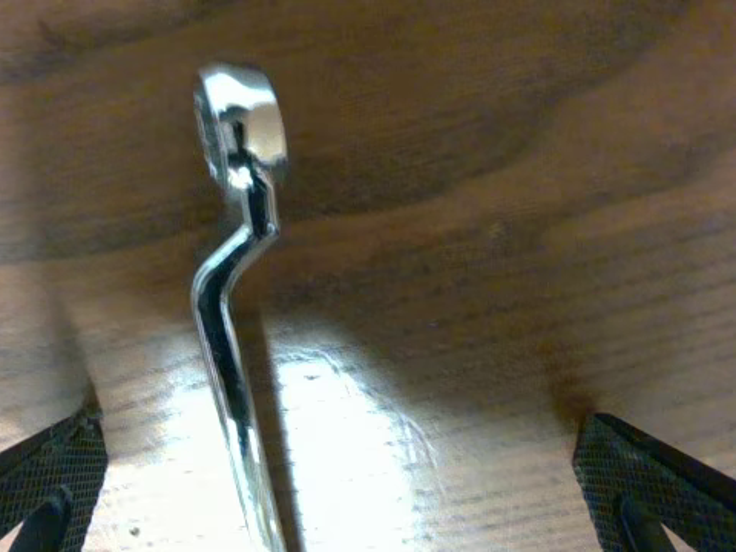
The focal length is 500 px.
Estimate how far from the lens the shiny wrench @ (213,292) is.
approx. 8.5 centimeters

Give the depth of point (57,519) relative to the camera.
approx. 8.1 centimeters

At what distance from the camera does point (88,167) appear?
approx. 7.8 centimeters

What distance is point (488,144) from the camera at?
approx. 8.1 centimeters

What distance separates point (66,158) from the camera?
approx. 7.8 centimeters

